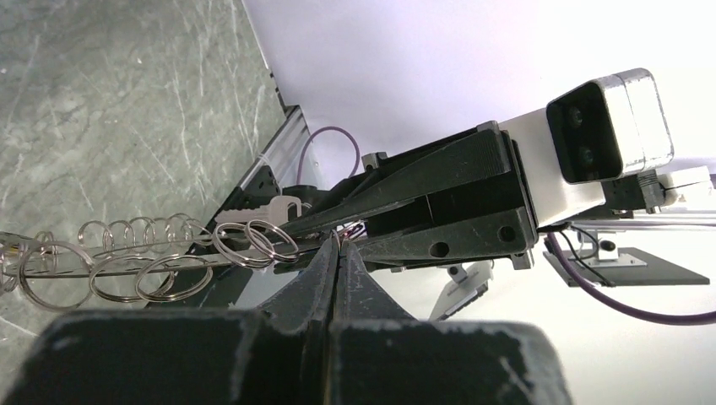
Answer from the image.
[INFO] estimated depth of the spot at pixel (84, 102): 13.7 inches
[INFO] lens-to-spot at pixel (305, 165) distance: 31.5 inches
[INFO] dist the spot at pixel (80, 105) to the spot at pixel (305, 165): 18.9 inches
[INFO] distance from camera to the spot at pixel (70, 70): 13.2 inches
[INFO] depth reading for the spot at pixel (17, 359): 11.6 inches
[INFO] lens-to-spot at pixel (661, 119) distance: 5.6 inches
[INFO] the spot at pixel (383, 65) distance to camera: 26.4 inches
